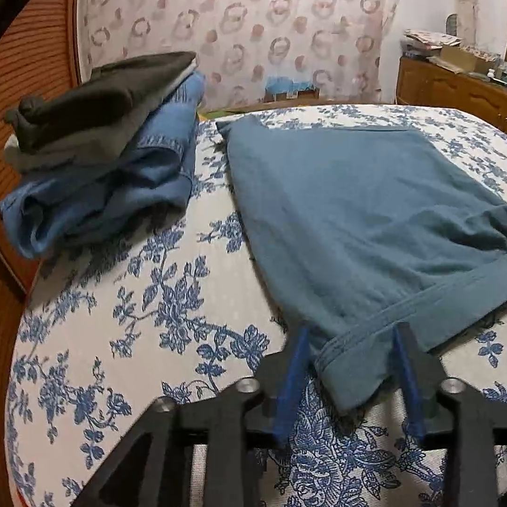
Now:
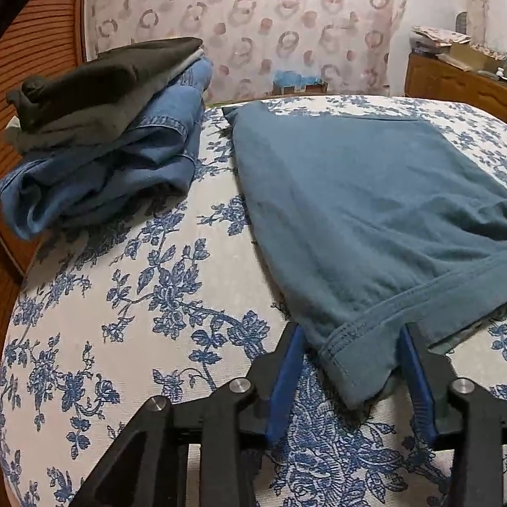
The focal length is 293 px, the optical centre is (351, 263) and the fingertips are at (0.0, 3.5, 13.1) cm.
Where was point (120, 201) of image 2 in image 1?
[121, 220]
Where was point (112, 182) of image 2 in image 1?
[112, 202]
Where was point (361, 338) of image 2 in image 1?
[351, 350]
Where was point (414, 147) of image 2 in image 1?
[404, 157]
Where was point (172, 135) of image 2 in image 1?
[169, 155]
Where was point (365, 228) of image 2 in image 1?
[355, 243]
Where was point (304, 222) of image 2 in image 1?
[296, 237]
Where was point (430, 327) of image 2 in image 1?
[419, 337]
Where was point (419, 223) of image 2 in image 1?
[408, 236]
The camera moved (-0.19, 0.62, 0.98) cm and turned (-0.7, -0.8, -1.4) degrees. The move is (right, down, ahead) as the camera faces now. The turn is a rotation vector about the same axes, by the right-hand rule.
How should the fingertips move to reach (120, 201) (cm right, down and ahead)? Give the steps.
Same point in image 1: (121, 220)
Lens distortion: too large to triangulate
Estimated depth ~ 15.6 cm
Right of the camera ~ -16.3 cm
Down from the camera ~ -4.4 cm
Offset = (right, down, depth) - fingertips = (-16.3, -4.4, 15.6) - (0.0, 3.5, 13.1) = (-16.3, -7.9, 2.5) cm
Between the fingers? no
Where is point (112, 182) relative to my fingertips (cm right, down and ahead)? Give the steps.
Same point in image 1: (112, 202)
Lens distortion: too large to triangulate
Estimated depth ~ 14.4 cm
Right of the camera ~ -16.2 cm
Down from the camera ~ -5.5 cm
Offset = (right, down, depth) - fingertips = (-16.2, -5.5, 14.4) - (0.0, 3.5, 13.1) = (-16.2, -9.0, 1.3) cm
Between the fingers? no
